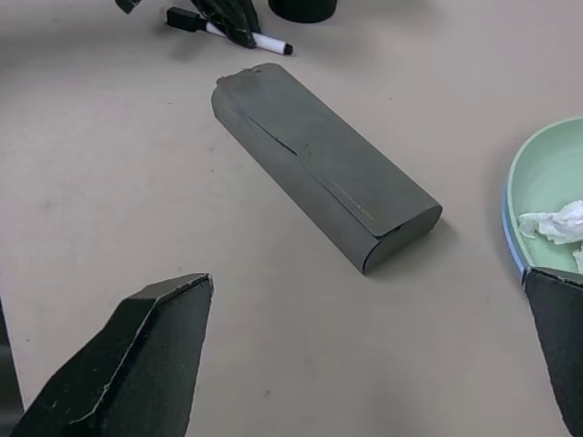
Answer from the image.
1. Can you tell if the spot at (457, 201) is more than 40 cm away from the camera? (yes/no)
no
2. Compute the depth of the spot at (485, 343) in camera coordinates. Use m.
0.22 m or so.
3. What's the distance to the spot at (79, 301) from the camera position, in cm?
Looks like 23 cm.
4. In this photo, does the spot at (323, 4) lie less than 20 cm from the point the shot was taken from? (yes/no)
no
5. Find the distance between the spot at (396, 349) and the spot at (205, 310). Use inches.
The distance is about 5 in.
